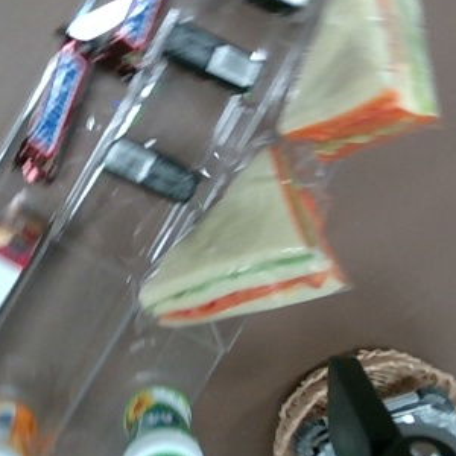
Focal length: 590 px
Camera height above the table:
0.573 meters.
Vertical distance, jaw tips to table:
0.424 meters.
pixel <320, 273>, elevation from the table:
0.248 meters.
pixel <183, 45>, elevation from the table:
0.140 meters.
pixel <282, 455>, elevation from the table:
0.042 meters.
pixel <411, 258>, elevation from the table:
0.000 meters.
